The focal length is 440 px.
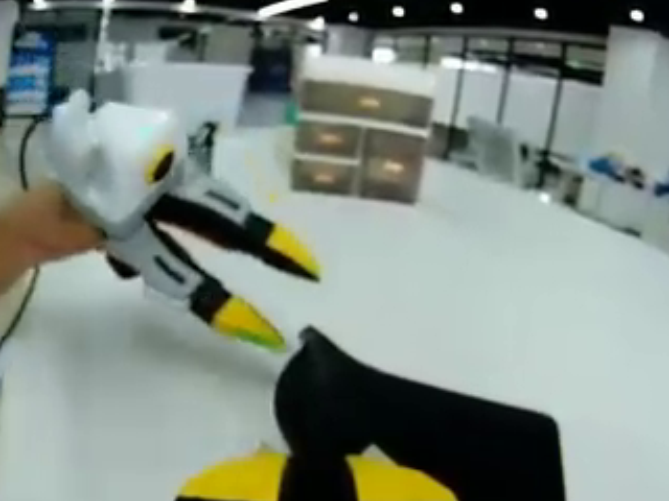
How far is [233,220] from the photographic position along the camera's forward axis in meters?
0.29

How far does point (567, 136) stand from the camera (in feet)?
17.07

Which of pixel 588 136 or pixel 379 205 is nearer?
pixel 379 205

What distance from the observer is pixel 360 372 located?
30.0 centimetres

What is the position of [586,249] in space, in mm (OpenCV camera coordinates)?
(459, -2, 716)

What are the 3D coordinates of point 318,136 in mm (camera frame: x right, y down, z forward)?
(-26, -189, 719)

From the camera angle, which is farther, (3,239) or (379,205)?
(379,205)

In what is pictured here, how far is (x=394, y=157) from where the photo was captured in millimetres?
743

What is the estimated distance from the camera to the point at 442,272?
20.43 inches

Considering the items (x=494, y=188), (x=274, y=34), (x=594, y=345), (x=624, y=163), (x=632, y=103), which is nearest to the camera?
(x=594, y=345)

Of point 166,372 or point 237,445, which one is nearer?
point 237,445

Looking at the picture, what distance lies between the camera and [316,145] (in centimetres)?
72.5

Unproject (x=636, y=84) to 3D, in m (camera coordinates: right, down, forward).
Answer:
(3.498, -1.919, 3.984)

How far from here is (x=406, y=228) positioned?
2.172ft

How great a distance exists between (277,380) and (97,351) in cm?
13.6

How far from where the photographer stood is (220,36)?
613.5 centimetres

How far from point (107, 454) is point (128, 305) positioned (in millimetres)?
172

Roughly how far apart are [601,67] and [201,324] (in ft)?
19.86

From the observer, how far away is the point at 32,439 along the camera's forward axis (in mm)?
196

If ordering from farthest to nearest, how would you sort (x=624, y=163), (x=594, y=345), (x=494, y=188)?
(x=624, y=163) > (x=494, y=188) > (x=594, y=345)

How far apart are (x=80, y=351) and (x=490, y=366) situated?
0.32 m

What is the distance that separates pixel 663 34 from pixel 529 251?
5.16 m

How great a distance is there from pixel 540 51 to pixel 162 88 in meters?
5.80
